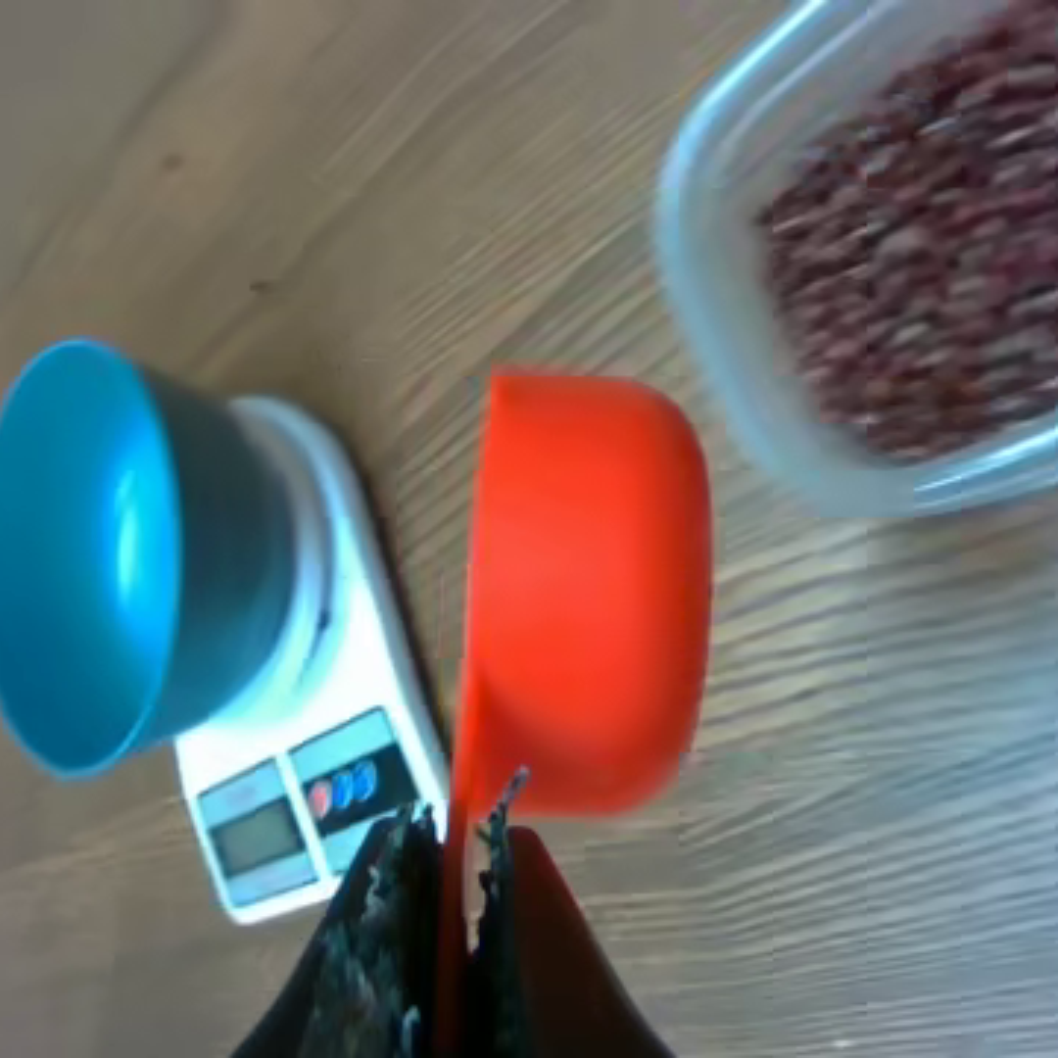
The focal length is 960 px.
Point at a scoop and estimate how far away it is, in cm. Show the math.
Location: (592, 518)
Edge pixels: (462, 710), (691, 730)
Span in the image = √((691 − 462)² + (730 − 710)²) = 230 px
Physical span ≈ 2.6 cm
Depth = focal length × physical span ÷ span in the image = 960 × 2.6 ÷ 230 = 10.9 cm
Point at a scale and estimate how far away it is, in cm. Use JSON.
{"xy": [310, 759], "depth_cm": 39.2}
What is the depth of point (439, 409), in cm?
38.0
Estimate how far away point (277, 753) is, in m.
0.40
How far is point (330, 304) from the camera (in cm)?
42.5
